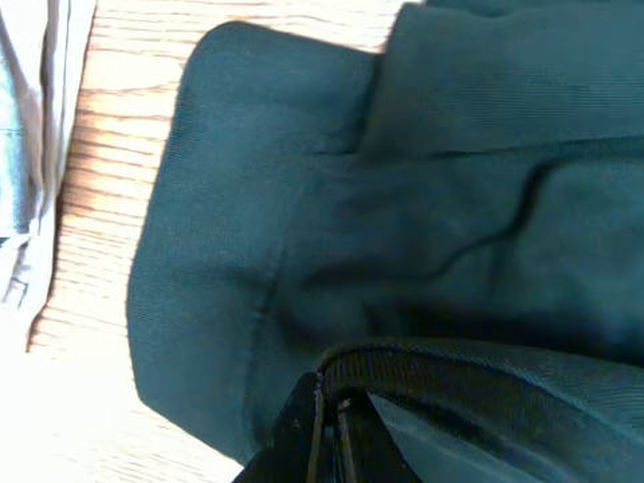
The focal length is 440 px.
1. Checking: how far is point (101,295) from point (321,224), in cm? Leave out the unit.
12.2
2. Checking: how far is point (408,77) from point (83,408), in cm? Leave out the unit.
23.1
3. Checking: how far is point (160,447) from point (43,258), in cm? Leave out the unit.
11.2
